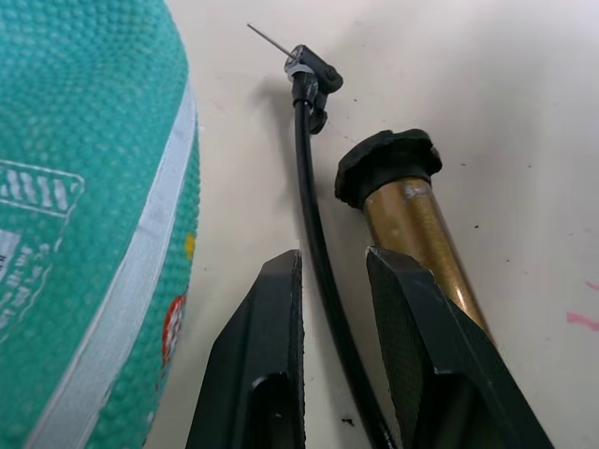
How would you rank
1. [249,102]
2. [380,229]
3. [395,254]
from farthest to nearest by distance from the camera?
[249,102] > [380,229] > [395,254]

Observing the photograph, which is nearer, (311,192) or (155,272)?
(155,272)

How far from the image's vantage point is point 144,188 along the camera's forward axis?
0.09 metres

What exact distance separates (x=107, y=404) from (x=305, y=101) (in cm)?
15.2

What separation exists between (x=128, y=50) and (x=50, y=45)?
0.069 feet

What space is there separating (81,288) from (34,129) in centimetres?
3.9

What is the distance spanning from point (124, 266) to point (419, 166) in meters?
0.12

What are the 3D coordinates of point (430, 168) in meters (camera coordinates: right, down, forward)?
(0.057, -0.025, 0.158)

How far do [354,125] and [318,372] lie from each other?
0.13m

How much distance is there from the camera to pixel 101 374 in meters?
0.07

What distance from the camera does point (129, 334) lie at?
76mm

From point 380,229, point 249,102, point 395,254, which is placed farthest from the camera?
point 249,102

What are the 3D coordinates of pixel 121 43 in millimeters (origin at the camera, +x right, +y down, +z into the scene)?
(-49, -51, 100)

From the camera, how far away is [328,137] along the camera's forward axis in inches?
7.34

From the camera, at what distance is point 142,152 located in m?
0.09

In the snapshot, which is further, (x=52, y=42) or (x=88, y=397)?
(x=52, y=42)

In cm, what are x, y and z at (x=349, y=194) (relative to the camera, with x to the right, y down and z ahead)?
(2.3, -1.4, 16.0)

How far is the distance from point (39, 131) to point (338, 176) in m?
0.11

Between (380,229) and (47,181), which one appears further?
(380,229)

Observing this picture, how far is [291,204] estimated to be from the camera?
163 millimetres

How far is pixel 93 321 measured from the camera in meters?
0.07

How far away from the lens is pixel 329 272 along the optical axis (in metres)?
0.14

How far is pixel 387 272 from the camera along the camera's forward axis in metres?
0.08
